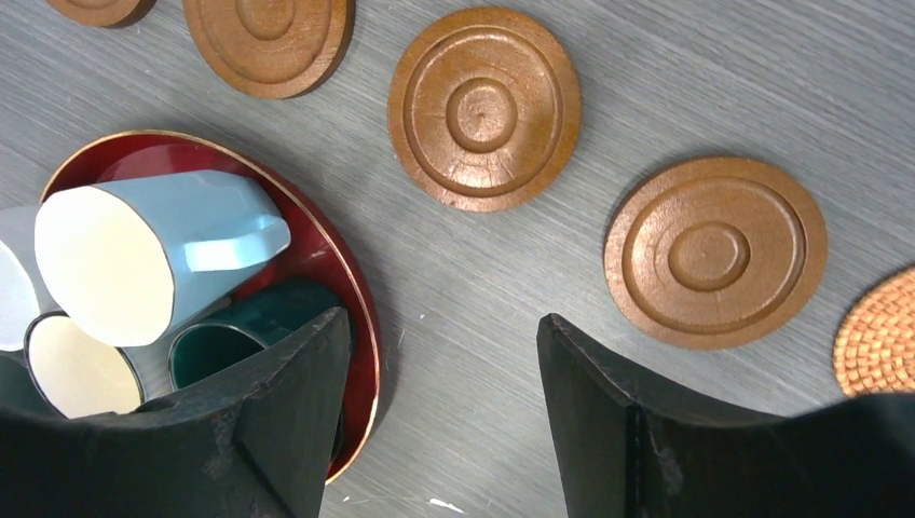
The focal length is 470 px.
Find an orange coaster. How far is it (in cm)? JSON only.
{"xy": [485, 101], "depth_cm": 26.1}
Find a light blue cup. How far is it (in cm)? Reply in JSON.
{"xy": [150, 243], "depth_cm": 21.2}
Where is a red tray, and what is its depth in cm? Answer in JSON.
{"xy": [135, 153], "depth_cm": 33.1}
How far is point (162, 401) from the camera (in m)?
0.08
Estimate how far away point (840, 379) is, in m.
0.26
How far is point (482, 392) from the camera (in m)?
0.33
